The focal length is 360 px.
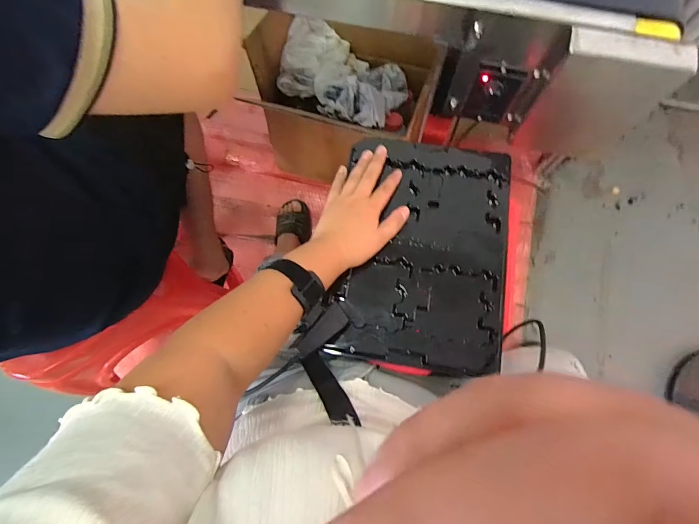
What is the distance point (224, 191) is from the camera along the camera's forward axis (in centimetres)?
117.3

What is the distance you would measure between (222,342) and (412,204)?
0.985 ft

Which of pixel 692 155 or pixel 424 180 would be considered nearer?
pixel 424 180

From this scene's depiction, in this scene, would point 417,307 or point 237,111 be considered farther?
point 237,111

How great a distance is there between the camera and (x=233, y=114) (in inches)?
48.78

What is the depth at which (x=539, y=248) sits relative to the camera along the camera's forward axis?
3.699ft

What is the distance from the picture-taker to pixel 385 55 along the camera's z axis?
40.82 inches

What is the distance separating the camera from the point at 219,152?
45.63 inches

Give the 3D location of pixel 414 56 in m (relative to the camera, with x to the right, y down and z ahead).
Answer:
(0.189, -0.600, 1.045)

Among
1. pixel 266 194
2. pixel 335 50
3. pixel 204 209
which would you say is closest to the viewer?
pixel 204 209

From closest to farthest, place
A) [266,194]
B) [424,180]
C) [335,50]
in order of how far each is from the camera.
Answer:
1. [424,180]
2. [335,50]
3. [266,194]

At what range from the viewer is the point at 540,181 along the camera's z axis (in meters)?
1.181

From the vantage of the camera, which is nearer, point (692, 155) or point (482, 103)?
point (482, 103)

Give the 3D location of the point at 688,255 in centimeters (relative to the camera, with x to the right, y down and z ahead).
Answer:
(113.4, -2.1, 119.8)

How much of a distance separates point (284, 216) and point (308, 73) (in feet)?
1.283

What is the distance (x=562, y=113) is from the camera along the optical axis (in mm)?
1098

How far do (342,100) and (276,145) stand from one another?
1.036 ft

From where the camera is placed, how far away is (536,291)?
3.573 ft

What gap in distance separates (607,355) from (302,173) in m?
1.057

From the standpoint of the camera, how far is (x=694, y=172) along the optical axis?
1.178 metres

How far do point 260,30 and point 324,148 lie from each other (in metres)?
0.306

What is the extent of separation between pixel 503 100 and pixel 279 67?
2.194 ft

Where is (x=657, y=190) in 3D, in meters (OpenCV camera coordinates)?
(1.048, -0.244, 1.218)
